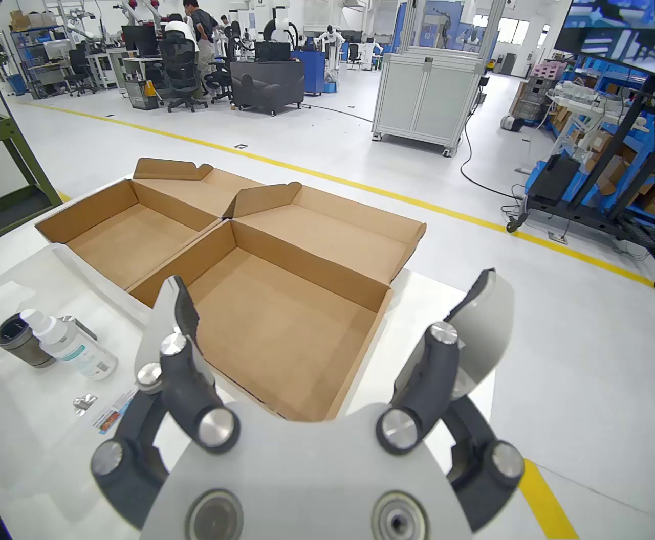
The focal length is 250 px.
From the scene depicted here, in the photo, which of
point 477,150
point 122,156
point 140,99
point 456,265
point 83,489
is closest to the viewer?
point 83,489

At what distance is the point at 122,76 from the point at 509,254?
594.5cm

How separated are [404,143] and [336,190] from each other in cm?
124.2

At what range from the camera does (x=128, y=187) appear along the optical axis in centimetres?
56.7

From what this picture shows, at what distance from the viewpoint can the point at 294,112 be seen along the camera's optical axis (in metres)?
3.224

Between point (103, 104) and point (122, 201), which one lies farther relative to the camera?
point (103, 104)

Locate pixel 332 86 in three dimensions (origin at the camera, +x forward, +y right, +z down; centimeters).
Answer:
(400.7, 23.1, -289.9)

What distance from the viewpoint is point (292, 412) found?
288mm

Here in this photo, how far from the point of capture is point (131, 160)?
6.910 feet

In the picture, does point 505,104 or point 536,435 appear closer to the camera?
point 536,435

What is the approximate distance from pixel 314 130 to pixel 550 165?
216.9cm

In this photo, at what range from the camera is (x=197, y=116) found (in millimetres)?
3097

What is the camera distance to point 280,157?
2164 mm

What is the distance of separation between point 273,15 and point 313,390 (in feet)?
13.487

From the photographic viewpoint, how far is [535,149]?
2536 mm

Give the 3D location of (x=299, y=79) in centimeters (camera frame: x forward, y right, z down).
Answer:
(309.3, -24.7, -232.7)

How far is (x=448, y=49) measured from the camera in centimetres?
189.2

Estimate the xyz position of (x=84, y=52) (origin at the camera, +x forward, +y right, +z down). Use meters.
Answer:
(3.790, -4.086, -3.613)

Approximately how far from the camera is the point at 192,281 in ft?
1.406

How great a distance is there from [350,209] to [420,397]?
0.532 meters

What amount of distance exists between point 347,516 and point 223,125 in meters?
3.402

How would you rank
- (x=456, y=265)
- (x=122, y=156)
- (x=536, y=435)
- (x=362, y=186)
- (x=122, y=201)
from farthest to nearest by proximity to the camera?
(x=122, y=156) > (x=362, y=186) > (x=456, y=265) > (x=536, y=435) > (x=122, y=201)

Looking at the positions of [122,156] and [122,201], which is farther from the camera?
[122,156]
